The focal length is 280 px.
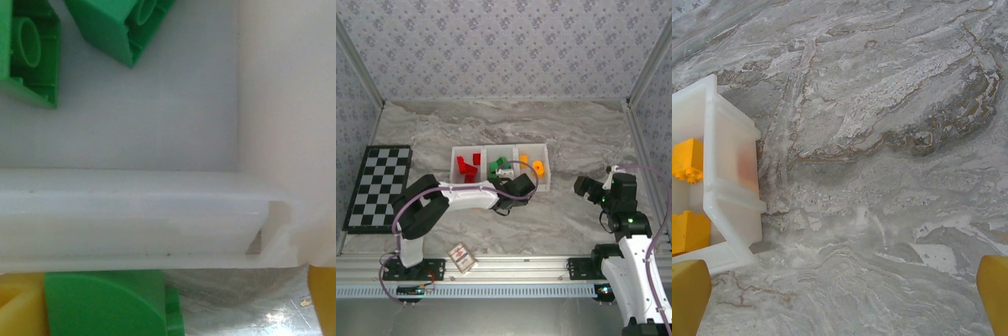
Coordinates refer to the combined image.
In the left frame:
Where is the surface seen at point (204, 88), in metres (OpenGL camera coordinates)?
(0.014, 0.029, -0.101)

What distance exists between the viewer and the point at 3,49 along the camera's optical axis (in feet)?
0.221

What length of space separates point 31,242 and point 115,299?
0.024 metres

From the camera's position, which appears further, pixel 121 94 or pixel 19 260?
pixel 121 94

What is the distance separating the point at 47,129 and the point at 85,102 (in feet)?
0.053

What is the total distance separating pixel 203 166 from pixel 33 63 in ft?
0.203

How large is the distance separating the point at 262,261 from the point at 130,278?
3.4 cm

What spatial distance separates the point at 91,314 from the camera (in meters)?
0.067

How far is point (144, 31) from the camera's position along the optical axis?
0.303ft

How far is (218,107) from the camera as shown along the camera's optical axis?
10.0cm

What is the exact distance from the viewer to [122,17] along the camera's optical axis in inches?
2.81

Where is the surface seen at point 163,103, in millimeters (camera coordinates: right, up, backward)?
(-1, 23, -101)

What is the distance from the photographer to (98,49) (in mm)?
100

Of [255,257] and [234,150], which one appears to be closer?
[255,257]

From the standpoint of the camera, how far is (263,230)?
65 mm

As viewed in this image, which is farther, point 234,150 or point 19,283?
point 234,150

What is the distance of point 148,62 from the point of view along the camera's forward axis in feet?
0.331
